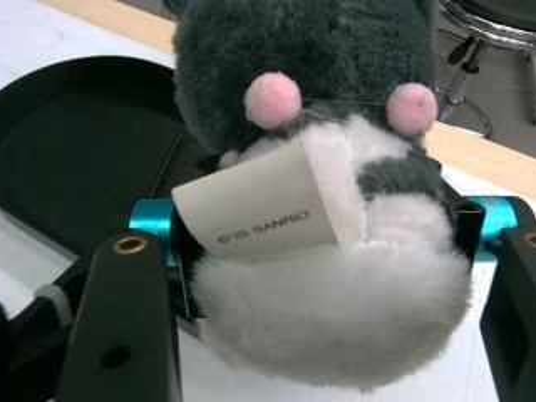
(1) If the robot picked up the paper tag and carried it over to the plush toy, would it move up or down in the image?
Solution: Up
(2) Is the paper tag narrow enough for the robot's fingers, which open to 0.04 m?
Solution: Yes
